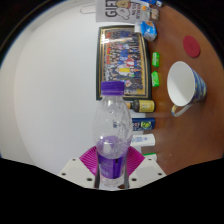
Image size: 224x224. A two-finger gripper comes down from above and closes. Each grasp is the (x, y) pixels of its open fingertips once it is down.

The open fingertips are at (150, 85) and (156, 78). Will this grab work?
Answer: No

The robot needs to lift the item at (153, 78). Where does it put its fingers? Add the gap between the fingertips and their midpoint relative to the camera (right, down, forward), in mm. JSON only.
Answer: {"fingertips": [[155, 87], [156, 71]], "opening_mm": 90, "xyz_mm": [234, -171, 402]}

